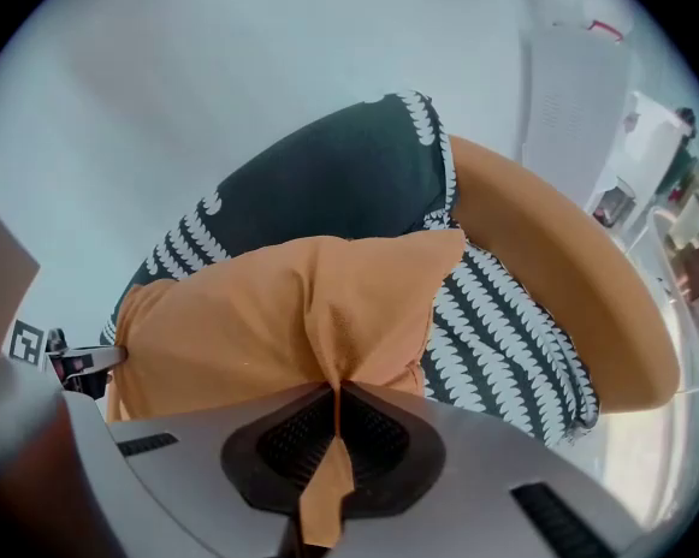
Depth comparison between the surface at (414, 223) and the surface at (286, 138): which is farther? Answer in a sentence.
Comparing the surface at (414, 223) with the surface at (286, 138), the object at greater depth is the surface at (414, 223).
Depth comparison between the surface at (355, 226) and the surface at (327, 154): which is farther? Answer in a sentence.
Comparing the surface at (355, 226) with the surface at (327, 154), the object at greater depth is the surface at (355, 226).
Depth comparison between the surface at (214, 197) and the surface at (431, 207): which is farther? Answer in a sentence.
Comparing the surface at (214, 197) with the surface at (431, 207), the object at greater depth is the surface at (431, 207).
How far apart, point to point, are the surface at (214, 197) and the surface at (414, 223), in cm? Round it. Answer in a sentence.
The surface at (214, 197) and the surface at (414, 223) sit about 42 cm from each other.
